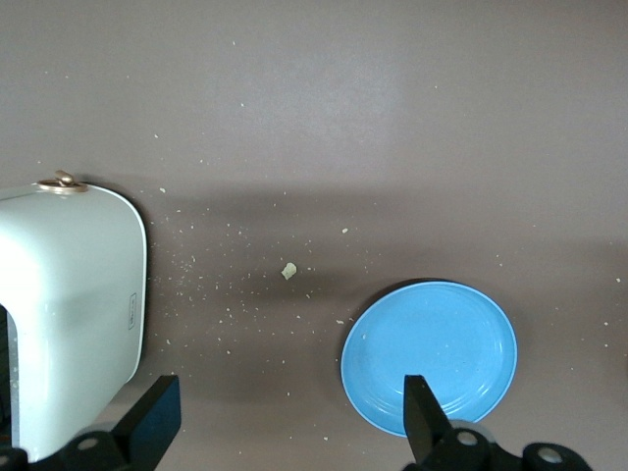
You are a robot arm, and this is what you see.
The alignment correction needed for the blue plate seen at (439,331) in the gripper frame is 15cm right and 7cm down.
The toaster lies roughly 22cm from the fingertips.
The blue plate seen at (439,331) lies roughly 31cm from the fingertips.
